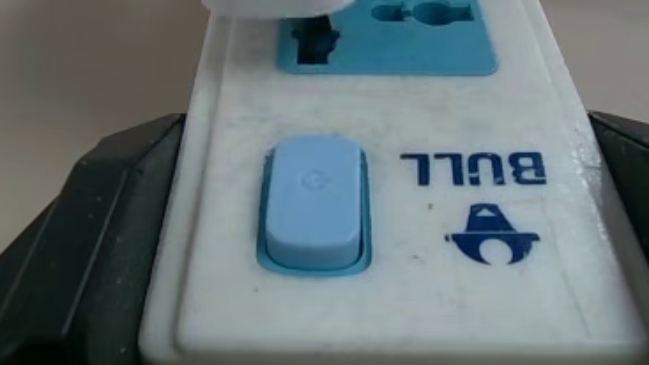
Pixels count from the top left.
<question>Would it be false to say the blue switch near (317, 195) is to the left of the power strip near (501, 319) from the camera's view?</question>
<answer>no</answer>
<question>To slide the power strip near (501, 319) away from the blue switch near (317, 195), which way should I push it, left or right, from the camera's view?</question>
<answer>right</answer>
